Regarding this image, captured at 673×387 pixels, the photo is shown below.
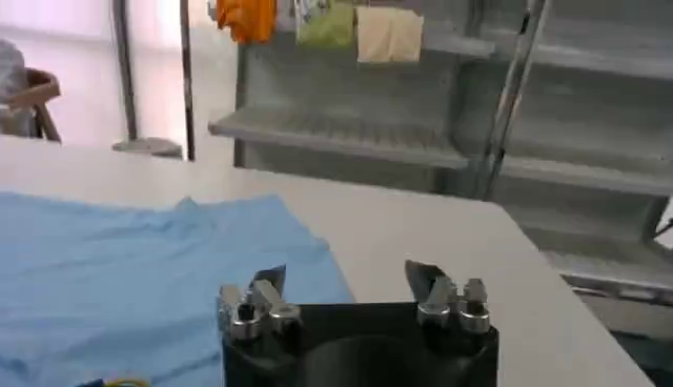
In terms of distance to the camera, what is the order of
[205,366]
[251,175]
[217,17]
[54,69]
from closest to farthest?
[205,366]
[251,175]
[217,17]
[54,69]

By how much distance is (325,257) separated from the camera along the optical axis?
1.426 ft

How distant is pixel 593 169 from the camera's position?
1.231 metres

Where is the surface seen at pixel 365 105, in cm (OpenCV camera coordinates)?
(10.5, -40.2, 148.5)

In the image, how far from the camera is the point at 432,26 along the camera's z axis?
1360 millimetres

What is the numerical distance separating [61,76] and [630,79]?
2.641 m

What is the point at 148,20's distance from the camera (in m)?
1.652

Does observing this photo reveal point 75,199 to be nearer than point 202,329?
No

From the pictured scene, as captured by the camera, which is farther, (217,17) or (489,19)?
(489,19)

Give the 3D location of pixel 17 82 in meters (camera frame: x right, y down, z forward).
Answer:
(-1.347, -0.489, 1.439)

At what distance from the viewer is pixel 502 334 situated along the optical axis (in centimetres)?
34.7

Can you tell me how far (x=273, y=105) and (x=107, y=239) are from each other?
119.6 cm

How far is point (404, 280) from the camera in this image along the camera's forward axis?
0.412m

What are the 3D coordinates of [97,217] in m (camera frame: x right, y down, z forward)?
(-0.324, 0.023, 0.459)

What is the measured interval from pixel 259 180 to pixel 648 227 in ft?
5.758

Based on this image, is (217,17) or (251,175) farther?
(217,17)

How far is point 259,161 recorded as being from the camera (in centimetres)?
158.0

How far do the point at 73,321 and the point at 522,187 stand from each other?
1.582 metres

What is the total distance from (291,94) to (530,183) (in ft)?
3.603

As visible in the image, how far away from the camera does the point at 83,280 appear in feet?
1.136

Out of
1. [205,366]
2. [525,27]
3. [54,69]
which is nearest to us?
[205,366]

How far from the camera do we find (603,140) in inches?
56.49

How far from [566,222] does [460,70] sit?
0.829 metres
